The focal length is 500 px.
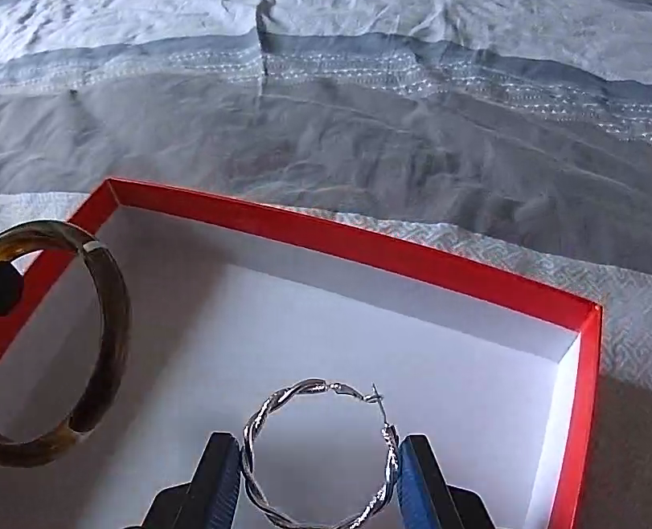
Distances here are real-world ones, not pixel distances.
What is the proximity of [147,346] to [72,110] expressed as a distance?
10.37 inches

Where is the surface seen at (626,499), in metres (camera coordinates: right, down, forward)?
(0.106, 0.079, 0.135)

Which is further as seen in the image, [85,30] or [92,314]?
[85,30]

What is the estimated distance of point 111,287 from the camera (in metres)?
0.128

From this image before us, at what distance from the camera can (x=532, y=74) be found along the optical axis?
362 millimetres

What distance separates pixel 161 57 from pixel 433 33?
0.812 ft

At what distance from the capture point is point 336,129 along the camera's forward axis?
0.290 meters

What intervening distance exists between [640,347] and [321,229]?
0.463 feet

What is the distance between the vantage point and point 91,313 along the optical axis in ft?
0.661

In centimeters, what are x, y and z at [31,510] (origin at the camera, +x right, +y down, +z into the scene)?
(-11.2, 9.0, 14.6)

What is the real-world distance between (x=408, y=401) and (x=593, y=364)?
6.6 centimetres

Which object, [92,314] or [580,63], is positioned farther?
[580,63]

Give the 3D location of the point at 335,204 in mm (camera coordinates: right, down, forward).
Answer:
(5, -29, 239)

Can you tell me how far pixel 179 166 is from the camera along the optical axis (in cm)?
27.4

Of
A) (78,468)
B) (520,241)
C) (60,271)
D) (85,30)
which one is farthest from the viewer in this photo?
(85,30)

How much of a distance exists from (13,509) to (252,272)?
5.53 inches

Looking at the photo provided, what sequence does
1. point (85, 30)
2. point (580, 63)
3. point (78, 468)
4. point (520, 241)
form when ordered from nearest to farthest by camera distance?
point (78, 468), point (520, 241), point (580, 63), point (85, 30)

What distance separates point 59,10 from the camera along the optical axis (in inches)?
24.44

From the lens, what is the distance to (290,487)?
0.152 metres

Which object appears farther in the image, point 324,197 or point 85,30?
point 85,30

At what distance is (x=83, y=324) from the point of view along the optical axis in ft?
0.650

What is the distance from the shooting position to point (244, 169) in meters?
0.266

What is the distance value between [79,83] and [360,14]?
0.903 feet
